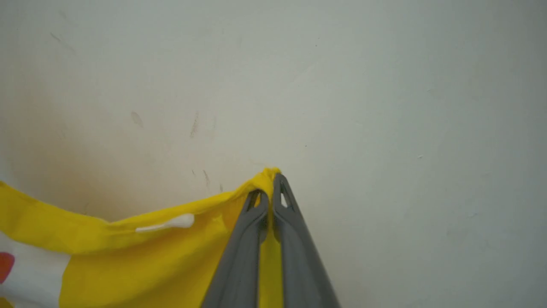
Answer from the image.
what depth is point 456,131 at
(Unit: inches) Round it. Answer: about 7 inches
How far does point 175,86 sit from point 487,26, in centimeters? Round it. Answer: about 27 centimeters
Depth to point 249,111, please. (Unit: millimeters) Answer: about 201 millimeters
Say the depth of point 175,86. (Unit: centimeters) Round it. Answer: about 20 centimeters
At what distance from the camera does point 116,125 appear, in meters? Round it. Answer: about 0.22 meters
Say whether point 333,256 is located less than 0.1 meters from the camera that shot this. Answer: no
